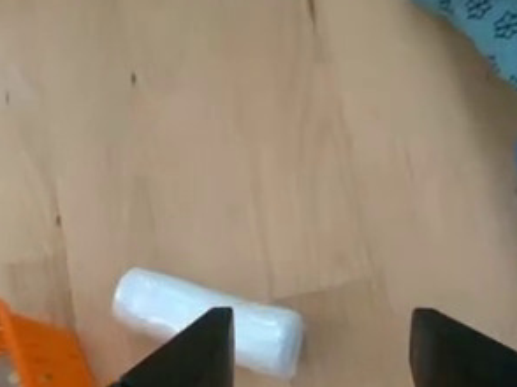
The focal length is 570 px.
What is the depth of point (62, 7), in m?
0.281
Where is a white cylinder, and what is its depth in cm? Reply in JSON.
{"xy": [162, 301], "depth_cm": 22.9}
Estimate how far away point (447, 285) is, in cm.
22.4
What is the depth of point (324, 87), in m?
0.244
